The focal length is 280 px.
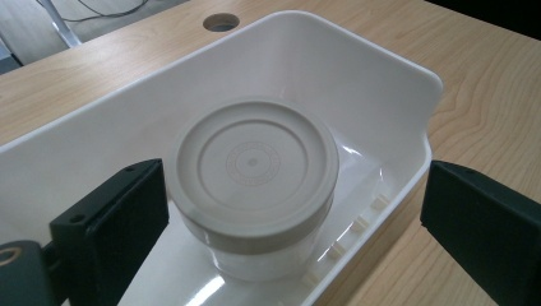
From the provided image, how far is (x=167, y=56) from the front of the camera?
0.330 metres

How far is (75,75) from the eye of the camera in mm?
314

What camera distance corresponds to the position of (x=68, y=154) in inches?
5.97

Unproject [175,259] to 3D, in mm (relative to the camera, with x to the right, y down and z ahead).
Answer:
(-65, 73, 189)

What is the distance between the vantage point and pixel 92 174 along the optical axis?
0.168 metres

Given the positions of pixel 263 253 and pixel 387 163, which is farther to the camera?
pixel 387 163

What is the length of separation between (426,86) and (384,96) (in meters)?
0.029

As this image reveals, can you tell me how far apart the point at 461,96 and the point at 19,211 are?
365 mm

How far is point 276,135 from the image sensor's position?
0.139m

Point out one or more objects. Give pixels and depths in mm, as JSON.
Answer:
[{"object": "jar", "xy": [255, 191], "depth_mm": 121}, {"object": "tray", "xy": [357, 70], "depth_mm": 194}]

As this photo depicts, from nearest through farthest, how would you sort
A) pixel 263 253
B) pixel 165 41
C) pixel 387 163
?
pixel 263 253, pixel 387 163, pixel 165 41

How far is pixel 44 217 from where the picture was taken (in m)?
0.159

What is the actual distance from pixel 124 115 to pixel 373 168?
0.185 metres

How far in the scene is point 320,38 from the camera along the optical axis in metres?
0.202

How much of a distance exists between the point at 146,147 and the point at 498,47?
1.310 ft

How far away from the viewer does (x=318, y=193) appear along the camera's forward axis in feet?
0.379

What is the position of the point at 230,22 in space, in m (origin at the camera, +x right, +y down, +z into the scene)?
(-0.055, -0.180, 0.378)

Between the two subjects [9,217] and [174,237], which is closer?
[9,217]
